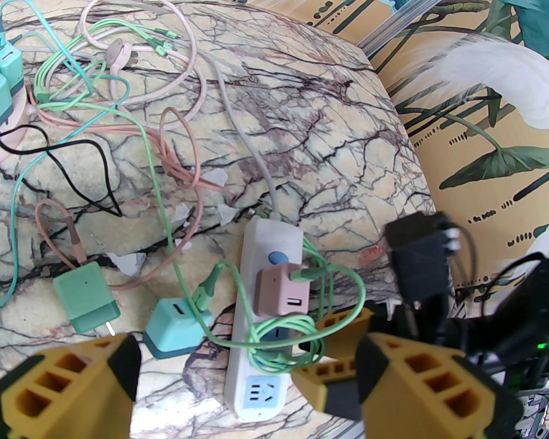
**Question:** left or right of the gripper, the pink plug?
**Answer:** right

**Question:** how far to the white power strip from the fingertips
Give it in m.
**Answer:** 0.144 m

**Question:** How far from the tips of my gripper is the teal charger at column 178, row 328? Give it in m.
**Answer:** 0.102 m

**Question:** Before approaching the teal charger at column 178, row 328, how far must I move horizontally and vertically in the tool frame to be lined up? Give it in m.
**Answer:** left: 0.041 m and down: 0.069 m

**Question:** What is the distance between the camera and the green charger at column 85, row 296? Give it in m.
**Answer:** 0.171 m

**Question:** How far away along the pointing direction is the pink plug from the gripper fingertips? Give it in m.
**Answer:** 0.088 m

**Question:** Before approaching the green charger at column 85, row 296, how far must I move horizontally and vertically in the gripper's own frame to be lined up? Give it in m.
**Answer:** left: 0.108 m and down: 0.049 m

